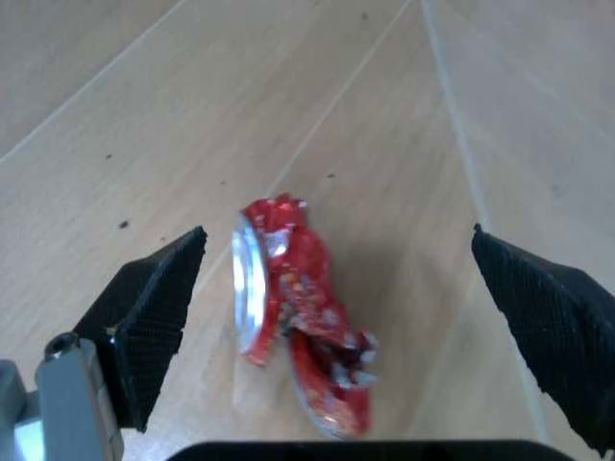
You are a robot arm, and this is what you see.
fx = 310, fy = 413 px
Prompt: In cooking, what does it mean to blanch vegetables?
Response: Boil briefly, then cool in ice water

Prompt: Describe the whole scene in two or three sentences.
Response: A crumpled, shiny red and silver object lies on a light brown surface crossed by pale lines, with a few small dark specks scattered around. Dark gripper fingers reach in from the left and right edges, and part of a grey mechanism shows at the lower left.

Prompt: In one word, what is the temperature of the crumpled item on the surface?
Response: Unknown

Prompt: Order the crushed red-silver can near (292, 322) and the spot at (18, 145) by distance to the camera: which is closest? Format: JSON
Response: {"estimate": "crushed red-silver can near (292, 322)"}

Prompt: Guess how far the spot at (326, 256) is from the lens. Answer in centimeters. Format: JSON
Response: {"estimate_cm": 17.3}

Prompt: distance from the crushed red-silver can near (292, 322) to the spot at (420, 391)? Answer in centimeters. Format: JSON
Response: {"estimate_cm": 9.4}

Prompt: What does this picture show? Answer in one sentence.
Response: It shows a crumpled red and silver object lying on a light brown surface between the dark fingers of a gripper.

